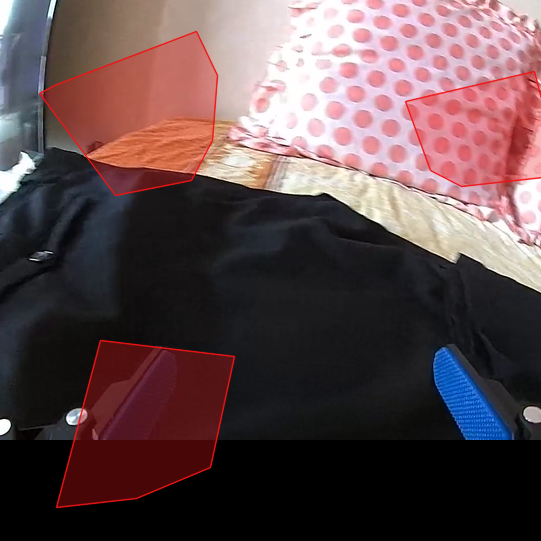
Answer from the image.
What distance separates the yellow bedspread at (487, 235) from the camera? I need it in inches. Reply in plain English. Approximately 15.5 in.
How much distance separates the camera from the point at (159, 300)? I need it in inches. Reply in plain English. Roughly 6.3 in from the viewpoint.
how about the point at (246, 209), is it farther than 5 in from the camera Yes
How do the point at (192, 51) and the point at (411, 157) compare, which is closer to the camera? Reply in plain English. That would be the point at (411, 157).
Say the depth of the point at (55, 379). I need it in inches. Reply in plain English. About 3.8 in.
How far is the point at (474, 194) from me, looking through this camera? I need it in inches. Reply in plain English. Its depth is about 17.9 in.
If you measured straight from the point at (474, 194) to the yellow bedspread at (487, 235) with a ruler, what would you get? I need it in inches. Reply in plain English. Roughly 3.6 in.
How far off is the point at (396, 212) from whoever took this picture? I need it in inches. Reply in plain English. Close to 14.7 in.
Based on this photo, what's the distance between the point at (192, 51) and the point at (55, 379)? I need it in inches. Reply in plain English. It comes to 25.4 in.
